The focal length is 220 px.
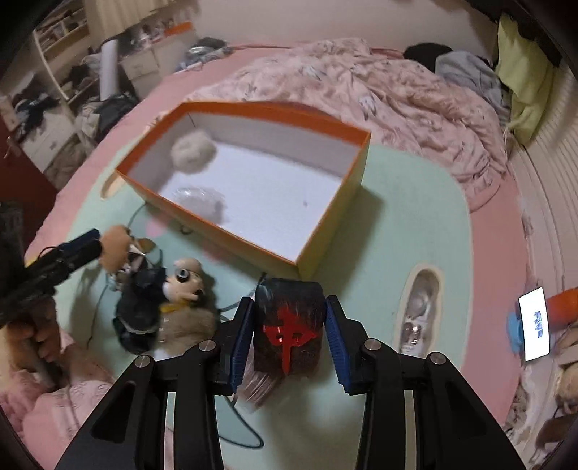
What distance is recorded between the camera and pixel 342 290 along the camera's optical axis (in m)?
0.173

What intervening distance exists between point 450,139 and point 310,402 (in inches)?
28.54

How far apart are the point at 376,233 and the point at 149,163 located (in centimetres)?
27.7

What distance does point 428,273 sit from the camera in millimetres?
167

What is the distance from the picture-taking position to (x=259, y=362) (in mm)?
110

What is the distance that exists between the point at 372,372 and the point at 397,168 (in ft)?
0.731

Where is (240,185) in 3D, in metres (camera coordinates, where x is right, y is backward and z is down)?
(-0.053, -0.229, -0.064)

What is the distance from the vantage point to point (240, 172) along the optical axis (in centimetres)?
23.7

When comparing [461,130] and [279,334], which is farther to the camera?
[461,130]

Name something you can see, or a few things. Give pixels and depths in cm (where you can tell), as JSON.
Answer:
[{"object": "white pom-pom", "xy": [193, 152], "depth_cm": 24.1}, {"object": "orange box", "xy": [327, 231]}, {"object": "dark fuzzy block", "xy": [289, 325], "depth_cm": 10.1}]

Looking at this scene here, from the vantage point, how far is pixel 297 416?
0.437 feet

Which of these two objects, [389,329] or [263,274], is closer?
[389,329]

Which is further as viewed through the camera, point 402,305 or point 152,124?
point 152,124

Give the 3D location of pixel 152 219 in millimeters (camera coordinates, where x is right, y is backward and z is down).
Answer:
(-164, -230, -31)

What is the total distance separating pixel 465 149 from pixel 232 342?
0.738 metres

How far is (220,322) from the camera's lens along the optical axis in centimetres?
17.2

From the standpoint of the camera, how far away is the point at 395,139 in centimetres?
40.0

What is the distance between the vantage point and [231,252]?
19.8 centimetres
